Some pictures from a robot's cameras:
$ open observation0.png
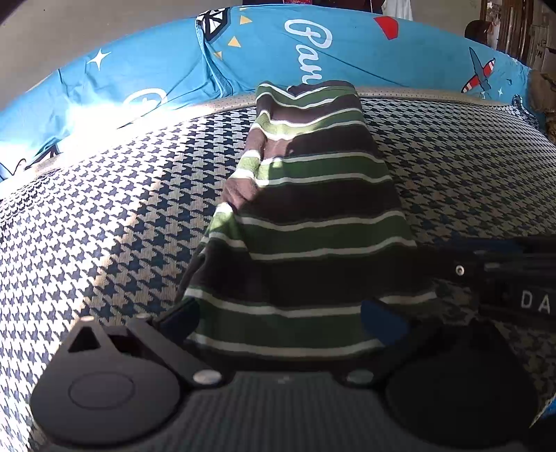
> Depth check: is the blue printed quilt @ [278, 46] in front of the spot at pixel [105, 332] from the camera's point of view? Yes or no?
no
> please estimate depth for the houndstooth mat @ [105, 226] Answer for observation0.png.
Along the camera's viewing axis, the houndstooth mat @ [105, 226] is 9.0in out.
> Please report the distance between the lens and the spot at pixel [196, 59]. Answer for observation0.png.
Seen from the camera, the spot at pixel [196, 59] lies at a depth of 12.8in.
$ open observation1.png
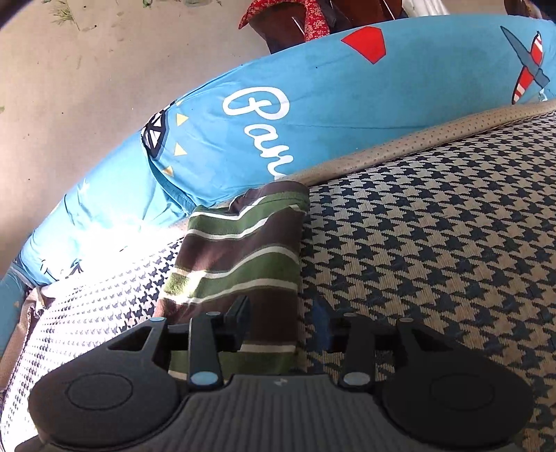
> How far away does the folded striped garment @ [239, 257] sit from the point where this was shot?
Along the camera's viewing axis, the folded striped garment @ [239, 257] is 9.6in out.
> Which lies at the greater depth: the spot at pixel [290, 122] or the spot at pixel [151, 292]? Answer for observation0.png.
As for the spot at pixel [290, 122] and the spot at pixel [151, 292], the farther away is the spot at pixel [290, 122].
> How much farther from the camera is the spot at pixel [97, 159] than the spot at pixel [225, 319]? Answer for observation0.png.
The spot at pixel [97, 159] is farther from the camera than the spot at pixel [225, 319] by 5.8in.
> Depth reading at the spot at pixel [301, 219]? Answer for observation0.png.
The spot at pixel [301, 219] is at a depth of 8.4in.
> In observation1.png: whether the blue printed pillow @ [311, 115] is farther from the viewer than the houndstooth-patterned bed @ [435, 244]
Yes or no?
yes
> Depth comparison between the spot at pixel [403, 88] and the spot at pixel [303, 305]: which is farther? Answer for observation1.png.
Comparing the spot at pixel [403, 88] with the spot at pixel [303, 305], the object at greater depth is the spot at pixel [403, 88].
